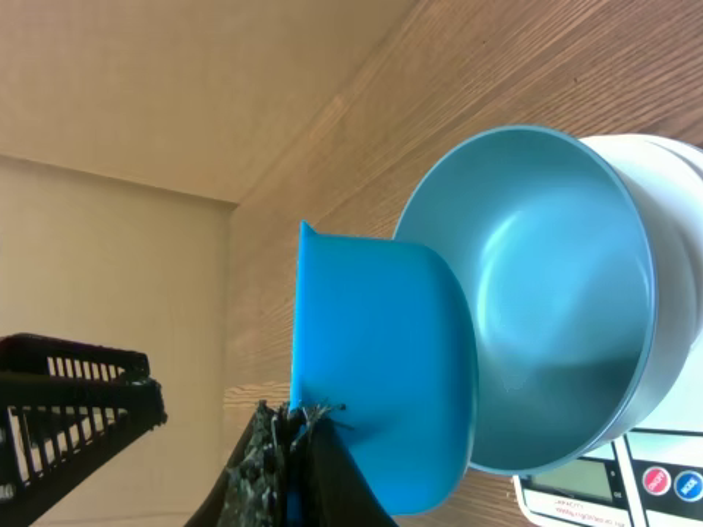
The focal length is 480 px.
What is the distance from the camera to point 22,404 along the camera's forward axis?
0.16 m

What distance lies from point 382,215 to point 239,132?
32.8 cm

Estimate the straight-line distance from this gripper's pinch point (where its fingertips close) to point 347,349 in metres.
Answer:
0.02

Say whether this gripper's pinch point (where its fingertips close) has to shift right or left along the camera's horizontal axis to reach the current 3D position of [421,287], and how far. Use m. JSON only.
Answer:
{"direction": "right", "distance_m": 0.026}

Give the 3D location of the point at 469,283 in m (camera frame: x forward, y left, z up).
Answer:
(0.320, -0.076, -0.013)

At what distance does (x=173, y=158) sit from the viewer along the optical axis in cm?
77.5

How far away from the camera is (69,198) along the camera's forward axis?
31.11 inches

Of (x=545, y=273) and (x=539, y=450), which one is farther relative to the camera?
(x=545, y=273)

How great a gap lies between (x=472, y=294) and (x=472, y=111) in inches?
6.93

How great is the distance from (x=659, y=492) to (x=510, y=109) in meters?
0.27

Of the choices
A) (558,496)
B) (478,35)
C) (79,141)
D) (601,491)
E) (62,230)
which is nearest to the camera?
(601,491)

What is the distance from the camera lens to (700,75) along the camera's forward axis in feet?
0.88

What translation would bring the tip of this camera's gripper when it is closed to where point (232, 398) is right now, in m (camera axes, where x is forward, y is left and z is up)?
(0.754, 0.209, -0.212)

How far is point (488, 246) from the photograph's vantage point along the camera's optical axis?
1.027ft

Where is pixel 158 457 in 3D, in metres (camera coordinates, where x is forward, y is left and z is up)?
(0.796, 0.336, -0.338)

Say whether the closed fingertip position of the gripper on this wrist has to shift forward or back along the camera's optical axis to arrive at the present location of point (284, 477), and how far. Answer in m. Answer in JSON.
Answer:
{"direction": "back", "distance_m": 0.029}

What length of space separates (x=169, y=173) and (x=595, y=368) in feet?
2.48

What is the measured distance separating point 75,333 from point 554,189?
2.538 feet

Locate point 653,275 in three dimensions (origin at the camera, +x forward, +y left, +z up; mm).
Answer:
(176, -105, -4)

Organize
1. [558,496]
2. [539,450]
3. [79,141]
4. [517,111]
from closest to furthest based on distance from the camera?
[539,450] < [558,496] < [517,111] < [79,141]

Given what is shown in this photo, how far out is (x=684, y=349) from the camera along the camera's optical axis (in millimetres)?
204

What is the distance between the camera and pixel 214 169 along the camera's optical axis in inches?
32.18

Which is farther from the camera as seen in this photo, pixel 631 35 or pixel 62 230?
pixel 62 230

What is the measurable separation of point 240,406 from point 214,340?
151mm

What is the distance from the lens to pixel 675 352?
0.646 ft

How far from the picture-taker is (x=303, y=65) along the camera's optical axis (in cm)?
58.4
